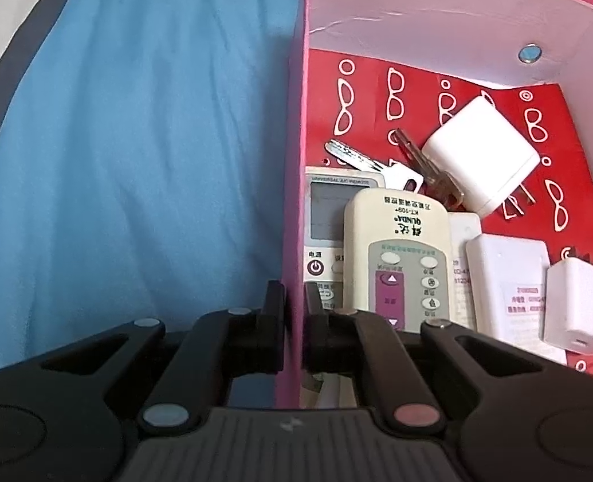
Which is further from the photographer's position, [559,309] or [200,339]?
[559,309]

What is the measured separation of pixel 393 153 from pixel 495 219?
0.07 m

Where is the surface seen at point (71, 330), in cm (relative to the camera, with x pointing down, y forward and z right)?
(4.9, 19.5, -11.4)

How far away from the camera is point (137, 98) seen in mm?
241

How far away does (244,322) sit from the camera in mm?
105

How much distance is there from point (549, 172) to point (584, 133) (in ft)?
0.14

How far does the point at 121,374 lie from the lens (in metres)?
0.07

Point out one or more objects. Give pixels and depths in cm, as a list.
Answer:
- cream remote [395, 262]: 18.3 cm
- large white charger [484, 153]: 22.3 cm
- white pack [509, 290]: 19.4 cm
- small white adapter [577, 306]: 17.5 cm
- blue-and-cream bedspread [122, 157]: 22.7 cm

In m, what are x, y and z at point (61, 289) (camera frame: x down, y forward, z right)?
(0.029, 0.201, -0.123)

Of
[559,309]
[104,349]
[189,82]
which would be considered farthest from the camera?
[189,82]

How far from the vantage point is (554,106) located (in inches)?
10.04

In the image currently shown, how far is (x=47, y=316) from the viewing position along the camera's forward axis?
0.641 ft

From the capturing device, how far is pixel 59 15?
0.26 m

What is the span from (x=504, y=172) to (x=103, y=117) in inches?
9.37

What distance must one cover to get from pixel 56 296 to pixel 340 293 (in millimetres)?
146

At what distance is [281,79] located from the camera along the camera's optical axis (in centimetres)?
25.8

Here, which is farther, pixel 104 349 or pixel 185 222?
pixel 185 222

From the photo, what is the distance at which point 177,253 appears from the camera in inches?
8.48
